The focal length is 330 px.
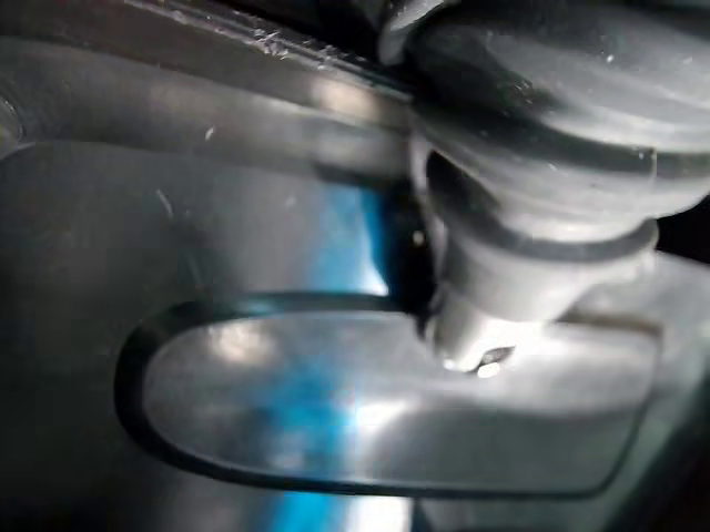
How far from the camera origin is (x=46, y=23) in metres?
0.070

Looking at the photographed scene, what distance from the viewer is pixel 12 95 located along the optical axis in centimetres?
6.8

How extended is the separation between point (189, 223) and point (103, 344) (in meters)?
0.052

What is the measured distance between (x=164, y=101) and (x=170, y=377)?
89 mm

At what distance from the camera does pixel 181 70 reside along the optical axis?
0.085m

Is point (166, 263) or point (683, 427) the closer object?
point (166, 263)

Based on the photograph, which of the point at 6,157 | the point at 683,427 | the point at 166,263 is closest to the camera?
the point at 6,157

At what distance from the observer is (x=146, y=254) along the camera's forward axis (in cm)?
10.3

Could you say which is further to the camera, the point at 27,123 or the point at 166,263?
the point at 166,263

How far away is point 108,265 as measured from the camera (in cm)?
10.2

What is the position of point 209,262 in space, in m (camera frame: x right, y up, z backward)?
(-0.050, 0.004, -0.107)

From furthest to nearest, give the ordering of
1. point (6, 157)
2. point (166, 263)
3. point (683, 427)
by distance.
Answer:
point (683, 427) → point (166, 263) → point (6, 157)

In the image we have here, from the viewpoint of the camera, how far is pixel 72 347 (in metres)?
0.107

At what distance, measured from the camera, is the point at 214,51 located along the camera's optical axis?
0.269 feet

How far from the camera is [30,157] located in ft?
0.257

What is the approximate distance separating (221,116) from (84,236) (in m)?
0.052

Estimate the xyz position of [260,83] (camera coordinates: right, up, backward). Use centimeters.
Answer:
(-2.7, 4.9, -8.6)

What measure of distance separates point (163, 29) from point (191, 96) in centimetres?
1.5

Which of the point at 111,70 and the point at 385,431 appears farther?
the point at 385,431

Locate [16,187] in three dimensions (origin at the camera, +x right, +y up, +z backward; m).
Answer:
(-0.079, 0.020, -0.075)

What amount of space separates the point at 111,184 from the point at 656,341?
0.195 meters

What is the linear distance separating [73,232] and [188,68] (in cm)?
5.5

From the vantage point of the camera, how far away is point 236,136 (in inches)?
3.62
